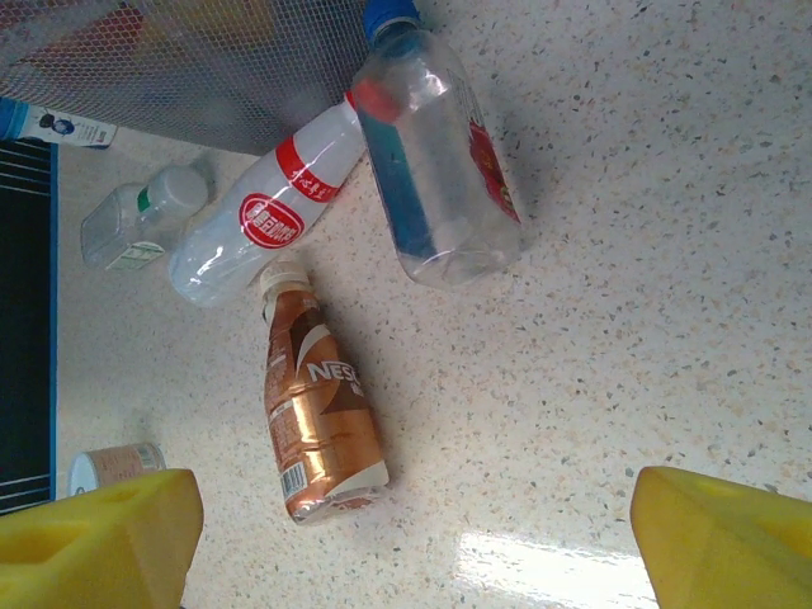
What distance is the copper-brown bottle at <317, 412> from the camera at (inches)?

10.6 in

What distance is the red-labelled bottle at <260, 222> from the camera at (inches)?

12.6 in

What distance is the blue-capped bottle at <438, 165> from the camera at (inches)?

8.6 in

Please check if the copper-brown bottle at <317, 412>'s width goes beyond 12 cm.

No

